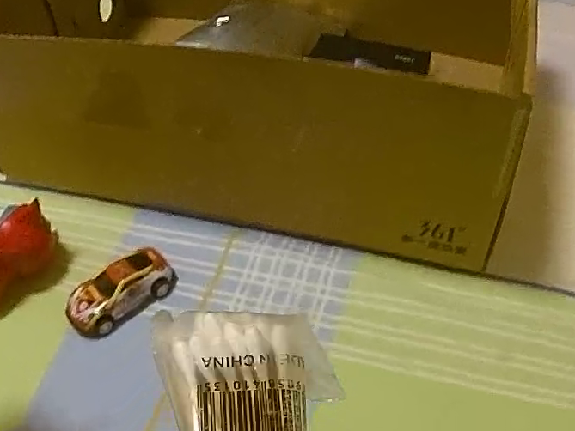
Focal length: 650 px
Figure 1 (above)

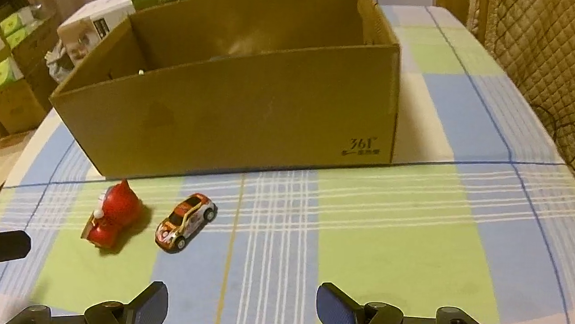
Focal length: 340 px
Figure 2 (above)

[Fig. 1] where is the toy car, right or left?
left

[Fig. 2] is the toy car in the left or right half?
left

